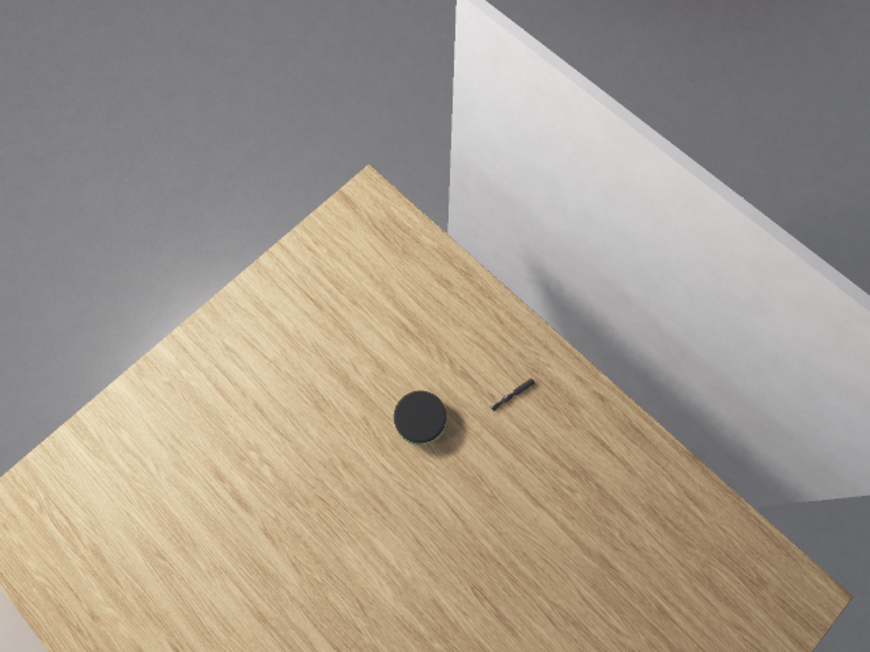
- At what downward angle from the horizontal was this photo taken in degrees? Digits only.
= 72
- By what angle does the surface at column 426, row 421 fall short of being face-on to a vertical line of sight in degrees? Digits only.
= 0
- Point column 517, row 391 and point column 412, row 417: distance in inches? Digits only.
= 7.1
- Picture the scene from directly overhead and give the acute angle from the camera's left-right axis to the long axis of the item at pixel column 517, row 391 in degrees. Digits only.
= 34
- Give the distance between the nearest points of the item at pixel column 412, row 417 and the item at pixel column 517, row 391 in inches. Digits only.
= 2.9
